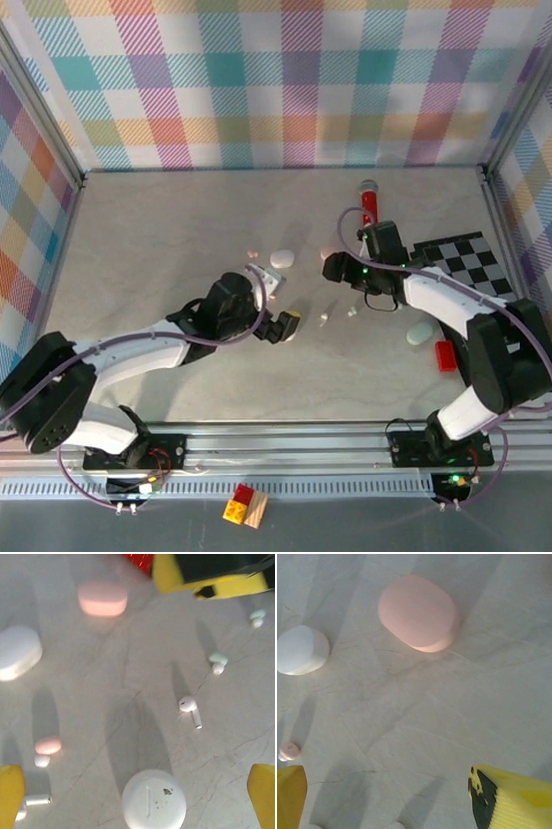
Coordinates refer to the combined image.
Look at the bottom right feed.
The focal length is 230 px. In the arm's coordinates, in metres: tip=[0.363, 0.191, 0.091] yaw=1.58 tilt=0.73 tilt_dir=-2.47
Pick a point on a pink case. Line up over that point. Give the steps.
Pink case: pixel (420, 613)
Where the gripper would land: (439, 749)
Gap right in the picture ~ -0.002 m
Gap up in the picture ~ 0.090 m
Picture right, in the arm's axes = (cos(yaw), sin(yaw)) = (cos(1.58), sin(1.58)) = (-0.009, 1.000)
Picture up, in the arm's axes = (-sin(yaw), cos(yaw)) = (-1.000, -0.009)
Move = gap right * picture right + gap up * picture up = -0.002 * (-0.009, 1.000) + 0.090 * (-1.000, -0.009) = (-0.090, -0.003) m
Goal = tip + move = (0.363, 0.191) + (-0.090, -0.003) = (0.273, 0.188) m
Length of the move = sqrt((-0.090)**2 + (-0.003)**2) = 0.090 m
Lined up before moving (within 0.02 m)? 0.090 >= 0.02, so no
